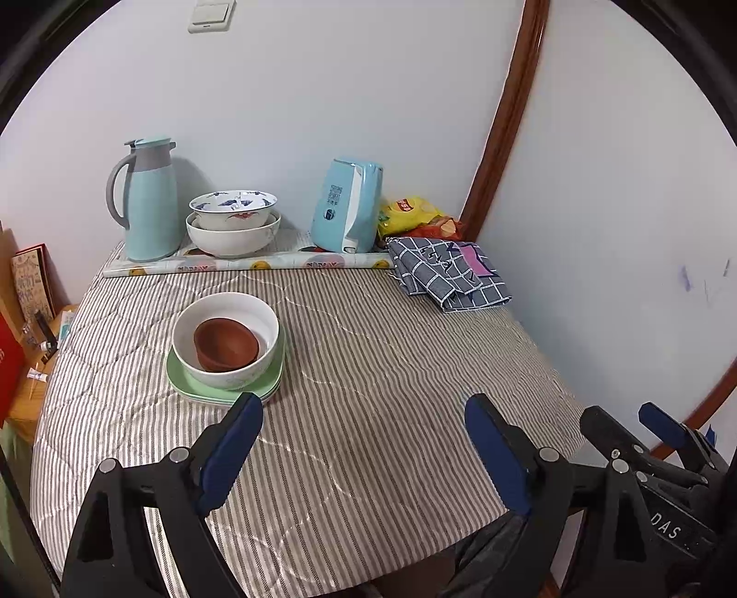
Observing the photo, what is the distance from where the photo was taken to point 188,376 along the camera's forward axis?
0.273m

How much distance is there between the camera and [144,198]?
0.361 meters

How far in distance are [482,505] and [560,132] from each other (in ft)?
2.703

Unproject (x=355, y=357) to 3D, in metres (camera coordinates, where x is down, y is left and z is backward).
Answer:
(0.054, 0.011, -0.399)

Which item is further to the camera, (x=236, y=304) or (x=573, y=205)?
(x=573, y=205)

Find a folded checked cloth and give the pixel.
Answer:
[449,274]

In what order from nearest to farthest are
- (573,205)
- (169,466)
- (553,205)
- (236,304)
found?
1. (169,466)
2. (236,304)
3. (573,205)
4. (553,205)

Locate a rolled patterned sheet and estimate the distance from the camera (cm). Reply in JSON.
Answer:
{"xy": [249, 266], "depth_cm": 48.0}

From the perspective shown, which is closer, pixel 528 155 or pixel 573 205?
pixel 573 205

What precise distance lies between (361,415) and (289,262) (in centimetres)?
31.6

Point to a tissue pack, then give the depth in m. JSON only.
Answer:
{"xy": [348, 212], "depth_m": 0.533}

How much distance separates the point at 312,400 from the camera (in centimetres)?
32.7

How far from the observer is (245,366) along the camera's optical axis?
268mm

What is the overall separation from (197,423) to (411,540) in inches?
10.19

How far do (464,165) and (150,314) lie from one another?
85.2cm

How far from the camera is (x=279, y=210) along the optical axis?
24.60 inches

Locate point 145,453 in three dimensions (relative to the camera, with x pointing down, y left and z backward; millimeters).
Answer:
(144, 233, -210)

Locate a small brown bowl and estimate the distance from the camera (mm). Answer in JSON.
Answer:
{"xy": [226, 344], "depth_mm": 284}

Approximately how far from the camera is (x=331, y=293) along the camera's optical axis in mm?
495

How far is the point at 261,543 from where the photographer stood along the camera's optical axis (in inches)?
7.42

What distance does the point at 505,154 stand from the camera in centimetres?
65.3

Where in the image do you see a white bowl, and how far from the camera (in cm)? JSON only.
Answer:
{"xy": [231, 379], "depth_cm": 25.0}

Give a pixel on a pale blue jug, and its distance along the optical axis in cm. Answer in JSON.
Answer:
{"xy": [150, 203], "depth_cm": 37.5}
